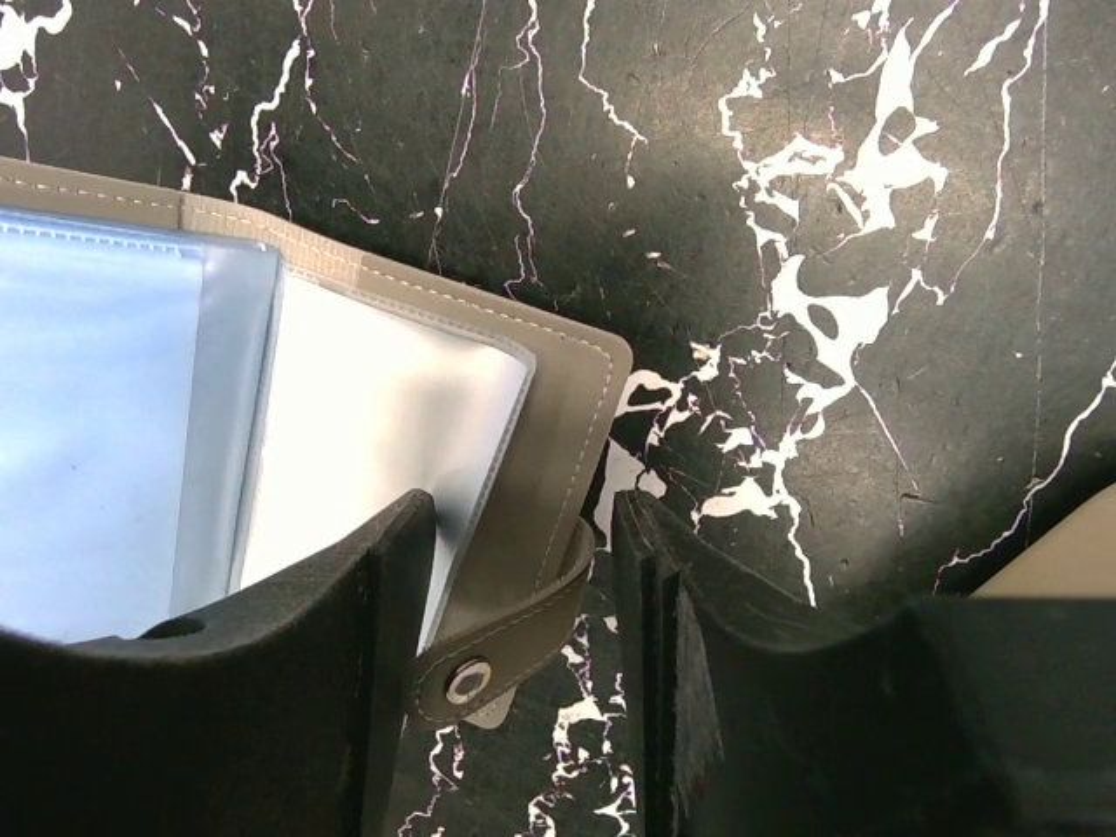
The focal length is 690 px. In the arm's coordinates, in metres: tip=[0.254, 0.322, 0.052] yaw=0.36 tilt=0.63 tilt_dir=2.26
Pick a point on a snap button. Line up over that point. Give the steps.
Snap button: pixel (471, 679)
Going straight down, the gripper lands at: (522, 502)
Offset right in the image ~ -0.001 m
Offset up in the image ~ -0.022 m
Image right, in the arm's axes = (cos(yaw), sin(yaw)) = (cos(0.36), sin(0.36)) = (0.936, 0.352)
Image up, in the arm's axes = (-sin(yaw), cos(yaw)) = (-0.352, 0.936)
Move = offset right * image right + offset up * image up = -0.001 * (0.936, 0.352) + (-0.022) * (-0.352, 0.936) = (0.007, -0.021) m
New position = tip + move = (0.254, 0.322) + (0.007, -0.021) = (0.261, 0.301) m
Length of the move = sqrt(0.007**2 + (-0.021)**2) = 0.022 m
Lined up before moving (within 0.02 m)? 0.022 >= 0.02, so no
